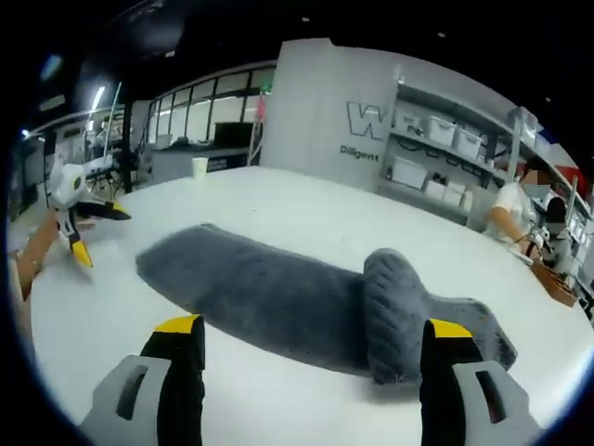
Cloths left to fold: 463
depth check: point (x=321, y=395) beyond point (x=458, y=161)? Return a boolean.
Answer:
false
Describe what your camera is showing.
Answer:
A partly folded or rolled grey cloth lies on a white table in front of your yellow-tipped gripper, with another gripper to the left and shelves of bins and people in the background.
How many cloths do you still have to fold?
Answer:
I still have 463 cloths to fold.
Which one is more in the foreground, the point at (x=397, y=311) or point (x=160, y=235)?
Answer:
point at (x=397, y=311)
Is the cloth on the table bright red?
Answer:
No, it's grey.
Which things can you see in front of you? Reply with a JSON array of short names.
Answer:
["white table", "grey cloth", "gripper fingers with yellow tips", "another gripper with yellow tips", "small pale cup", "shelves", "storage bins", "wall lettering", "windows", "people"]
